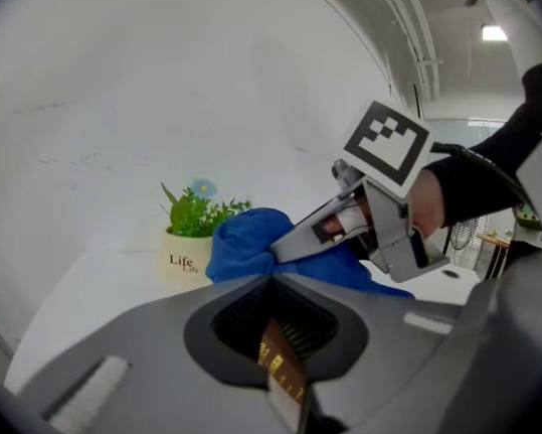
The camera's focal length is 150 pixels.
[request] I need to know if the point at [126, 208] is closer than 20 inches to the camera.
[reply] yes
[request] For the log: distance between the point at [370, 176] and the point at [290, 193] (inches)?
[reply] 14.6 inches
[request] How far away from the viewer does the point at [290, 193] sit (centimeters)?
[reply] 46.2 centimeters
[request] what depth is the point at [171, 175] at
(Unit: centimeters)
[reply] 26.6 centimeters
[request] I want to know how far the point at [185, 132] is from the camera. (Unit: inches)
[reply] 10.2 inches
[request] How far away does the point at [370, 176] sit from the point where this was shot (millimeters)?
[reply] 93 millimeters
